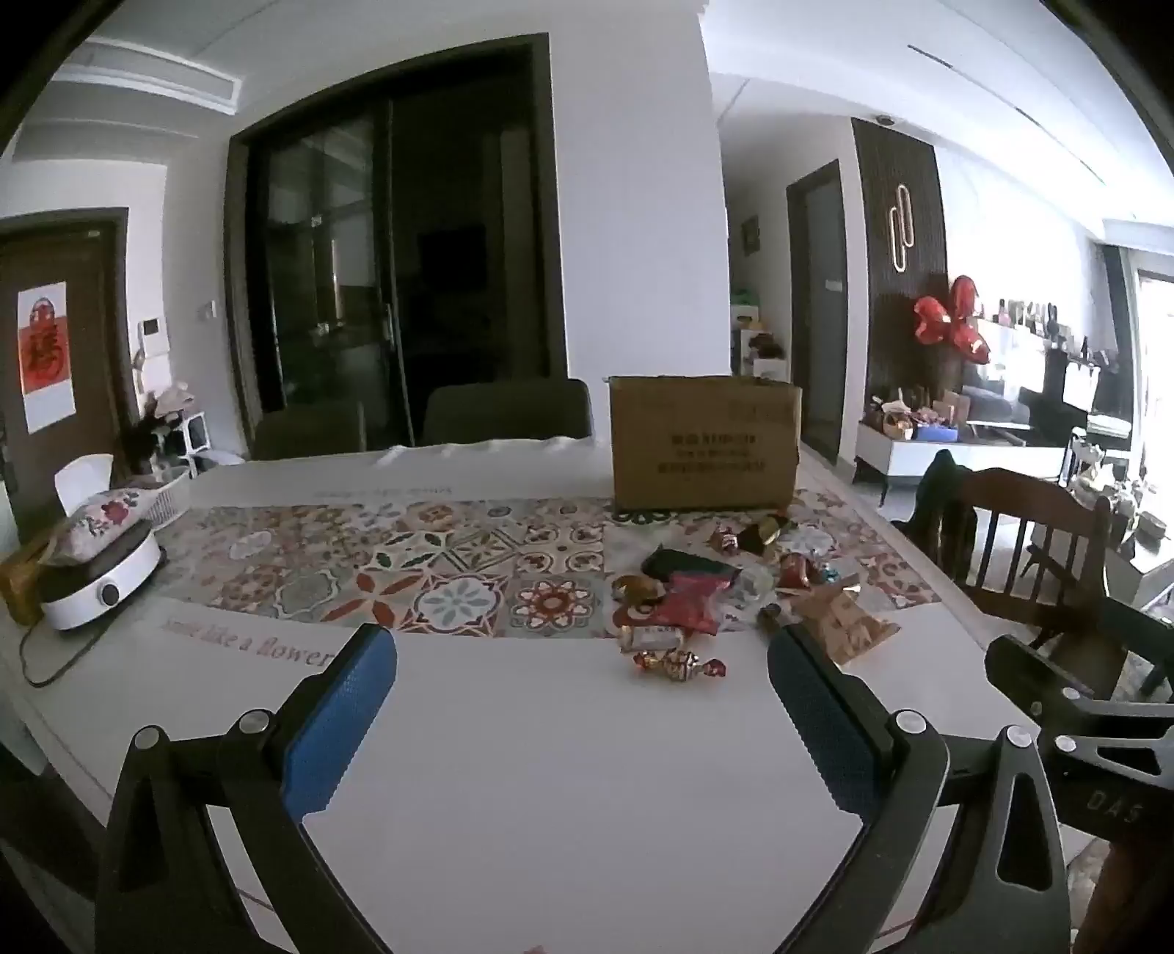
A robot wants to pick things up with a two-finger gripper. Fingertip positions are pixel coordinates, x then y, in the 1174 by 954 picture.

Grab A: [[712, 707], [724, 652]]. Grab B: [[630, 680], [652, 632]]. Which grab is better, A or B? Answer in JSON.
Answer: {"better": "A", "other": "slips"}

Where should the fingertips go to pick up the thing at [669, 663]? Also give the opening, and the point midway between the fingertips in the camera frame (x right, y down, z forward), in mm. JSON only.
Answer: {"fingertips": [[625, 658], [734, 675]], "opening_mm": 81, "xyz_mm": [70, 121, 303]}

